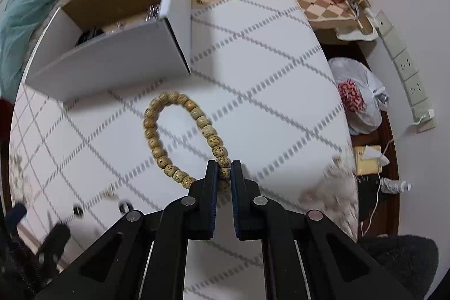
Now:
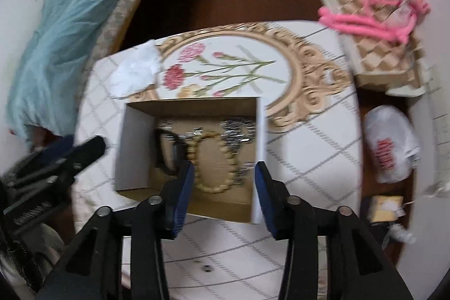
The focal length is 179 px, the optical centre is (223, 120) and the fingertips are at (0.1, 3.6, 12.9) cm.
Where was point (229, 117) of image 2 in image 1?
[154, 5]
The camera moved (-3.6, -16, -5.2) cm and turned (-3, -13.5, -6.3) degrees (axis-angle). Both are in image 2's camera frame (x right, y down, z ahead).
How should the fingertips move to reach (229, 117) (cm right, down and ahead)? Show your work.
Match in image 1: (154, 5)
Lens distortion: too large to triangulate
Depth ≈ 23.8 cm
Right of the camera = (x - centre x) × depth / focal length = (229 - 223) × 23.8 / 179 = 0.8 cm
Down from the camera = (y - centre y) × depth / focal length = (117 - 120) × 23.8 / 179 = -0.4 cm
From the fingertips = (right, down, depth) - fingertips = (0.8, -0.4, 23.8) - (0.1, 3.6, 12.9) = (0.7, -4.0, 10.9) cm
Between the fingers? no
